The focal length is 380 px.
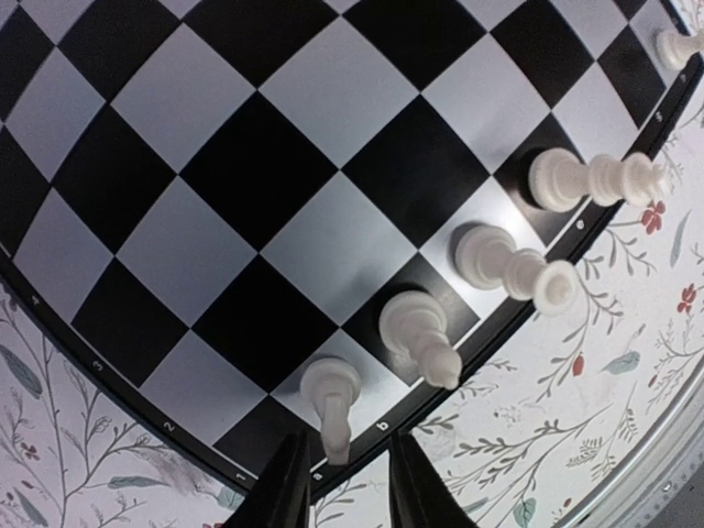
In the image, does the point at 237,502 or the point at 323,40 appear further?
the point at 237,502

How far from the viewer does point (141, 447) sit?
0.13m

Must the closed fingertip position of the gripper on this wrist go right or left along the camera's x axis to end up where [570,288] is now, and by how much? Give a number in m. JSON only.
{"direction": "right", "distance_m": 0.047}

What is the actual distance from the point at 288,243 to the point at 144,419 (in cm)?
8.0

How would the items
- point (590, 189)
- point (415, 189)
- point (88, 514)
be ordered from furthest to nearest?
point (88, 514), point (415, 189), point (590, 189)

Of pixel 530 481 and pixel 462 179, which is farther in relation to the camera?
pixel 530 481

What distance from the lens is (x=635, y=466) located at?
0.17 meters

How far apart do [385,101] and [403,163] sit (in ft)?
0.06

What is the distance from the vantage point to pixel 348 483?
0.463 ft

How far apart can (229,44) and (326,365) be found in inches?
3.77

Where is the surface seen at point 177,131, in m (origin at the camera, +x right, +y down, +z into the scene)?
(-0.047, -0.035, 0.092)

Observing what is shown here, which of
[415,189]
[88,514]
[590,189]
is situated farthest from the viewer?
[88,514]

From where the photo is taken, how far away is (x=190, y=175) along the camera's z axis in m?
0.09

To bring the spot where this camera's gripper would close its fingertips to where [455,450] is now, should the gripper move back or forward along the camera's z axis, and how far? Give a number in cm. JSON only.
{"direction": "forward", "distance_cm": 5.0}

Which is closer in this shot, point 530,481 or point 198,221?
point 198,221

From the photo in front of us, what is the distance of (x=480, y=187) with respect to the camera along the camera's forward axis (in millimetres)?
104

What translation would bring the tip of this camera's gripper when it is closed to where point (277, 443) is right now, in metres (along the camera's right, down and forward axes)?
(-0.024, 0.010, 0.021)

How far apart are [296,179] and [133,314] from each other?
0.209 ft

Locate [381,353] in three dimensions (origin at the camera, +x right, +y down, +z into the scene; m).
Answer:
(0.010, 0.029, 0.111)

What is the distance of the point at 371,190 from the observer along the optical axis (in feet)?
0.33

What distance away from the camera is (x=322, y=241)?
0.10 meters

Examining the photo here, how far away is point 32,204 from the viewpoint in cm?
9.0

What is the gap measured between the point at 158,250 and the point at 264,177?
0.04 metres

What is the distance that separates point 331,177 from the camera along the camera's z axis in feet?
0.32

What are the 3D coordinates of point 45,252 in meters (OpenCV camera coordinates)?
(-0.097, -0.002, 0.093)

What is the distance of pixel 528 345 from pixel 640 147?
0.09 meters

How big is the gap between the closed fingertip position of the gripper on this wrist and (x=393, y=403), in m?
0.03
